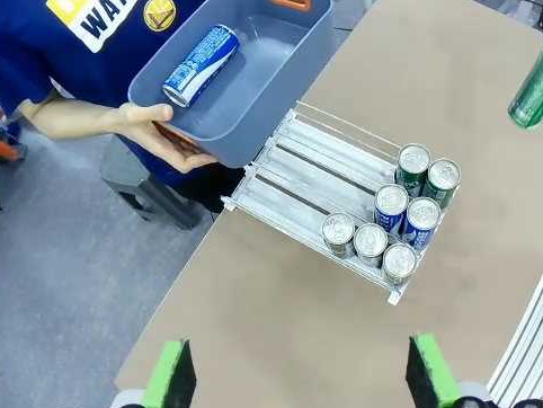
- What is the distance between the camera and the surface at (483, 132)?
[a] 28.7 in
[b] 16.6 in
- a
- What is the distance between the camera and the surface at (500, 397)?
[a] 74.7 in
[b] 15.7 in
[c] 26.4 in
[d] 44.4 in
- c
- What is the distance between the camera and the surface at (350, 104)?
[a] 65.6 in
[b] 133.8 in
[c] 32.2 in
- c
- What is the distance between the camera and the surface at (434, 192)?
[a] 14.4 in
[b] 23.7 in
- b
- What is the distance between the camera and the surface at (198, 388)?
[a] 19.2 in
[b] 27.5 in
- b
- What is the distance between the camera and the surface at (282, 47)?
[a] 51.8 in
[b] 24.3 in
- b
